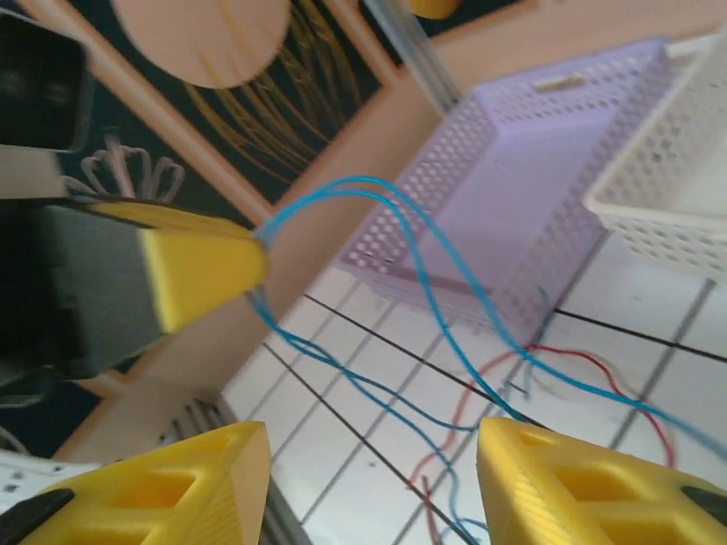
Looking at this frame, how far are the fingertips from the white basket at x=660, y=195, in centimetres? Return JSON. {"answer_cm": 40.7}
